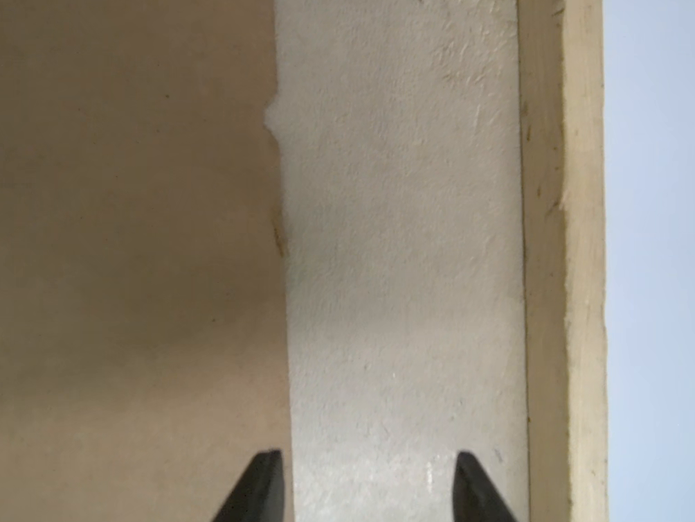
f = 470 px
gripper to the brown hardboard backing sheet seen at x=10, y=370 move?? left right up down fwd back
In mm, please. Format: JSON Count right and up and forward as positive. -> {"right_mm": -86, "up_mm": 4, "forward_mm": 26}
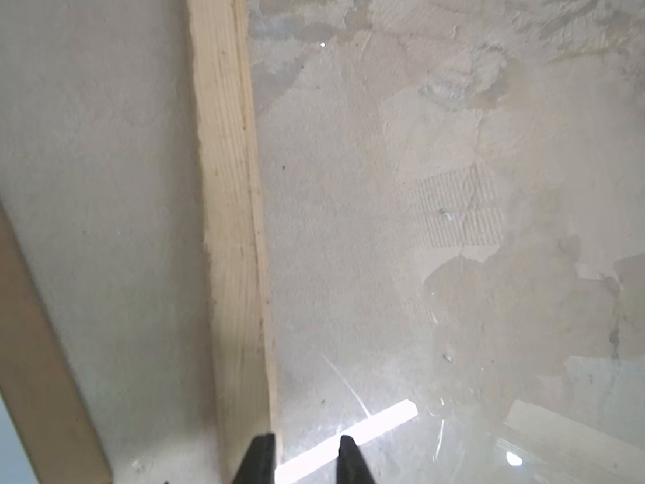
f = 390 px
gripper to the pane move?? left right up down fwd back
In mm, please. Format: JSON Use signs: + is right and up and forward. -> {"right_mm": 98, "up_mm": 4, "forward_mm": 83}
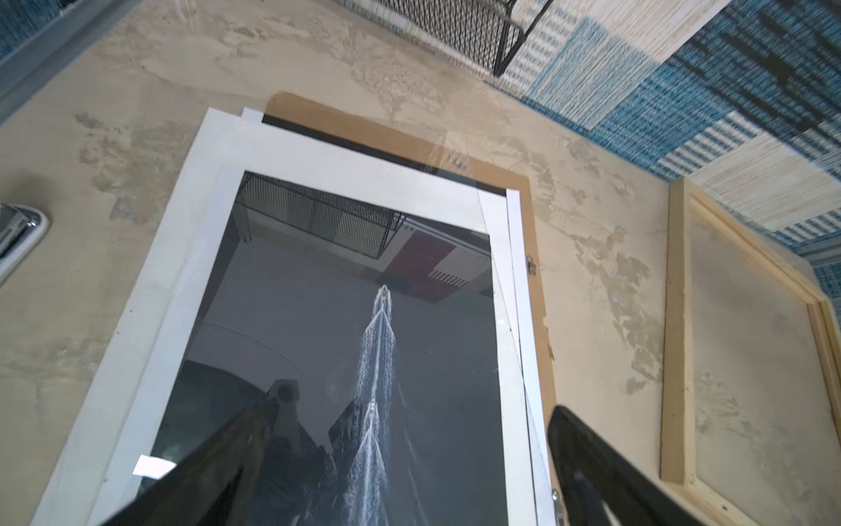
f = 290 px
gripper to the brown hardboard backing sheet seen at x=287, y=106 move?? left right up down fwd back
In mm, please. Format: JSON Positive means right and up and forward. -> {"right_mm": -110, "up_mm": 79, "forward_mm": 258}
